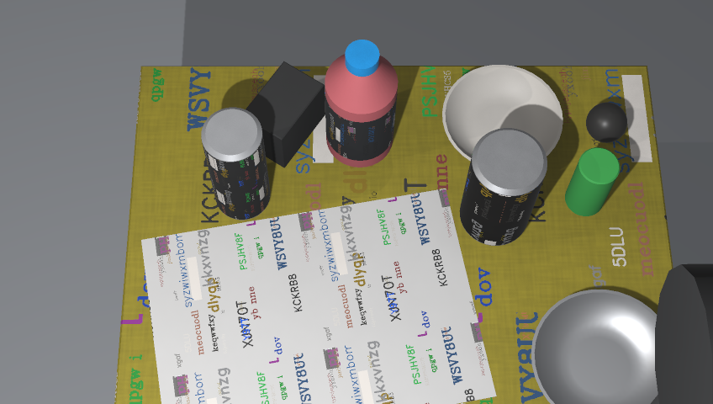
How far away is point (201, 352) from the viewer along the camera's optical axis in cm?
106.4

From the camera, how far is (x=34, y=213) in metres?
1.92

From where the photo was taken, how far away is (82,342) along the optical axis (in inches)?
72.08

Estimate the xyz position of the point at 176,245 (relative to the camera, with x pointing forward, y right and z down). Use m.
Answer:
(1.107, -0.170, 0.041)

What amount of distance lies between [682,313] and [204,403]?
0.62m

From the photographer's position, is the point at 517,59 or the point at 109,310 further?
the point at 517,59

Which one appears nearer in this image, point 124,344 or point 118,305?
point 124,344

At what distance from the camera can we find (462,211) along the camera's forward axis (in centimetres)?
110.2

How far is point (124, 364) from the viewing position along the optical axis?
3.471ft

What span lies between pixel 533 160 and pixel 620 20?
3.809 feet

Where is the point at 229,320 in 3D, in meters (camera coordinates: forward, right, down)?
(1.077, -0.117, 0.109)

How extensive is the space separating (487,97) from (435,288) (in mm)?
210

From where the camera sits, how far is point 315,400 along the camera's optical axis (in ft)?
3.43

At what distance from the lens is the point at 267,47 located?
2058 millimetres

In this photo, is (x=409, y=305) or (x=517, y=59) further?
(x=517, y=59)

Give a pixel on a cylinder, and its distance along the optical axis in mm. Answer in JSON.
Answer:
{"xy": [592, 181], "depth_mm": 1057}

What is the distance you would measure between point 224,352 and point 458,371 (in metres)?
0.21

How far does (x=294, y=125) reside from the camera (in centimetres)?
109.7
